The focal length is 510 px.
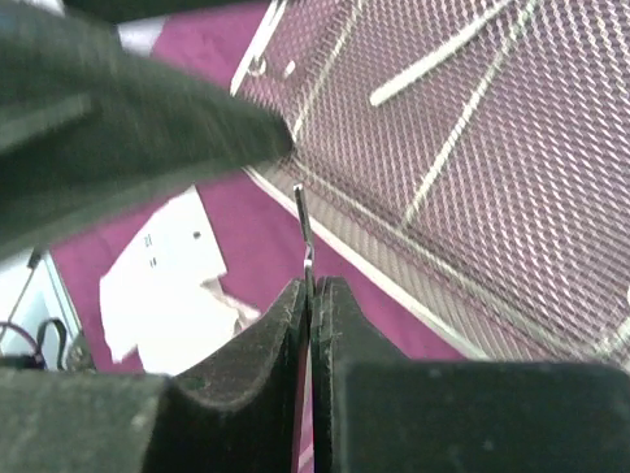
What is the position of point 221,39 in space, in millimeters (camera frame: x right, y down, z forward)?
(-102, -216, 560)

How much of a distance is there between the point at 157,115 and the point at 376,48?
35.5 centimetres

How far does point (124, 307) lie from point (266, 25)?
0.303 m

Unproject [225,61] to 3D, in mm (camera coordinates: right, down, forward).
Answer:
(-96, -188, 549)

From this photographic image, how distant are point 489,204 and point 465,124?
0.061 meters

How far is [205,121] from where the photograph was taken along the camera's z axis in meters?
0.089

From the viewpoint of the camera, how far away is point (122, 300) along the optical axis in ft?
1.698

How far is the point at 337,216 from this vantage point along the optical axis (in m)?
0.376

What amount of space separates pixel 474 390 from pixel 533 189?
0.991ft

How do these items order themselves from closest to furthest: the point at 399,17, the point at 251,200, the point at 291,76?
the point at 399,17, the point at 291,76, the point at 251,200

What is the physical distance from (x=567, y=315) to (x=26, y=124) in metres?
0.277

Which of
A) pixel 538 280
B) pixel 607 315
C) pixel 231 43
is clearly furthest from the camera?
pixel 231 43

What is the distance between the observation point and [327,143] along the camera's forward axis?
16.80 inches

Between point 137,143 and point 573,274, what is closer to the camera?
point 137,143

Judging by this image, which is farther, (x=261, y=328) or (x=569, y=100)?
(x=569, y=100)

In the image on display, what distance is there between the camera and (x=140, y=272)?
50.4 centimetres

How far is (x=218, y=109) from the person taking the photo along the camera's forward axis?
0.289 ft

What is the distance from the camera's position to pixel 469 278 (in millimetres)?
323

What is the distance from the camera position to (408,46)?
1.270 feet

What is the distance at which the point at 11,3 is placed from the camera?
7.9 cm

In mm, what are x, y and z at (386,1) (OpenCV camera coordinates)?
(58, -191, 410)

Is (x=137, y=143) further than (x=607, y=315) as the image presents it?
No

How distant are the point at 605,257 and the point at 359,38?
264 mm
